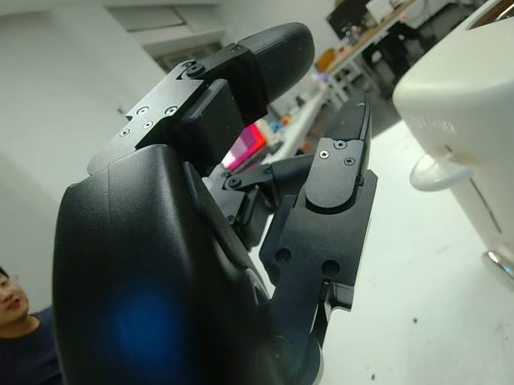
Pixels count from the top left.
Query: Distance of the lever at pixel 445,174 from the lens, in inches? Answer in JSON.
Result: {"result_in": 5.7}
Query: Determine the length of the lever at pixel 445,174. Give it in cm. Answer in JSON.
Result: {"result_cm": 3.1}
